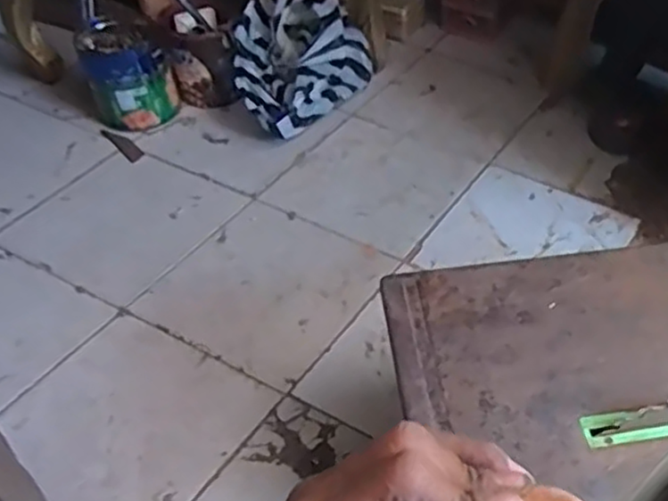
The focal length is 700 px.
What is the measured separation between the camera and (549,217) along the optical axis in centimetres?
113.7

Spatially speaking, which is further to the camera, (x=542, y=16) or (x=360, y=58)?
(x=542, y=16)

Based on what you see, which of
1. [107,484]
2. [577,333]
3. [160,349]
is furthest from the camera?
[160,349]

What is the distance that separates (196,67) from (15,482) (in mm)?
914

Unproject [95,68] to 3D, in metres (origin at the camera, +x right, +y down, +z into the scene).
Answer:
(-0.416, -0.319, 1.364)

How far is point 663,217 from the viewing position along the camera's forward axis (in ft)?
3.80

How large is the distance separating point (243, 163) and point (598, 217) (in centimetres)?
62.8

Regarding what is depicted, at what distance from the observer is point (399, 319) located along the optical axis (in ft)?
2.28

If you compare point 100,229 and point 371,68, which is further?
point 371,68

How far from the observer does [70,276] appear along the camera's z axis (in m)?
1.12

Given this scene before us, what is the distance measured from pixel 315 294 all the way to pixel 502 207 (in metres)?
0.36

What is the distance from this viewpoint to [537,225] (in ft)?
3.69

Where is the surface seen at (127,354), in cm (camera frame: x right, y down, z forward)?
(-27.9, 14.6, 99.6)

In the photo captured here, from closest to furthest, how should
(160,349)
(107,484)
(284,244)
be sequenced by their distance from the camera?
1. (107,484)
2. (160,349)
3. (284,244)

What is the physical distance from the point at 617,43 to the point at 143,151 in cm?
88.7

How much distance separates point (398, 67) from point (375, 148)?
283 millimetres

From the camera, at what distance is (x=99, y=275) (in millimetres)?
1112

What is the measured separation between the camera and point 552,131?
4.318ft

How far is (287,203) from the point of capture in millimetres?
1224

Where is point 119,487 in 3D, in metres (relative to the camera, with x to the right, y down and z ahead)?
(-0.252, 0.284, 0.847)

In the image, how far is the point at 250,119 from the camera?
1387 mm

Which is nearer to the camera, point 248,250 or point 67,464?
point 67,464

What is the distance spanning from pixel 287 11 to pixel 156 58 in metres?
0.26
